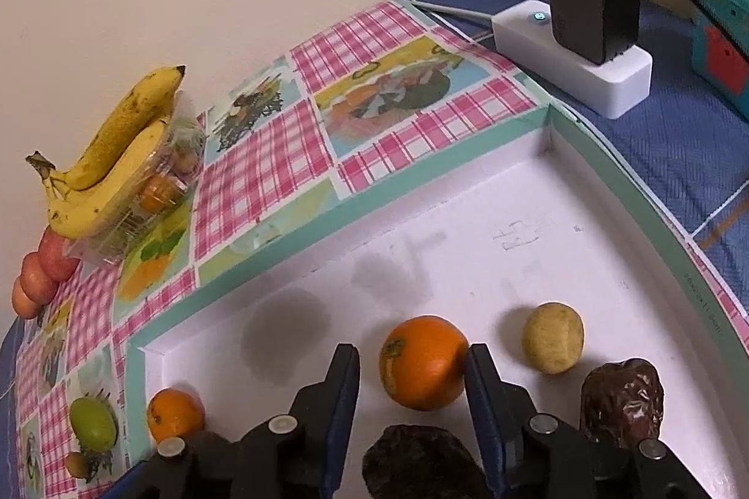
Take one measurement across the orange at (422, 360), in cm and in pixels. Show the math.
Physical size ≈ 3.2 cm
Edges: (416, 410), (428, 315)
Apparent size = √((428 − 416)² + (410 − 315)²) = 96 px
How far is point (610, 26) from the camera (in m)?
0.15
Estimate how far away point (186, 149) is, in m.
0.28
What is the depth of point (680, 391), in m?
0.11
